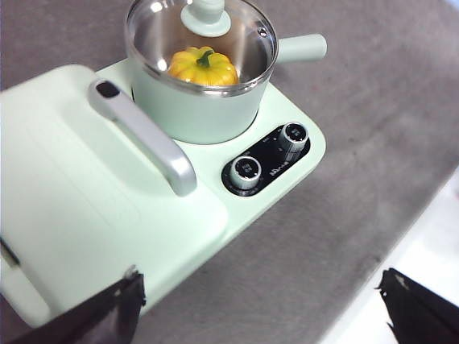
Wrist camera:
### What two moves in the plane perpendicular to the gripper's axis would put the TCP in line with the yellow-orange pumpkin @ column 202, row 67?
Move 6.5cm left and 6.1cm up.

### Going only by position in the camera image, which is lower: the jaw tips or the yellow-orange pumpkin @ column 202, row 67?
The jaw tips are lower in the camera image.

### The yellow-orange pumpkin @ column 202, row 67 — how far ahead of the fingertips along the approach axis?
Something like 30.0cm.

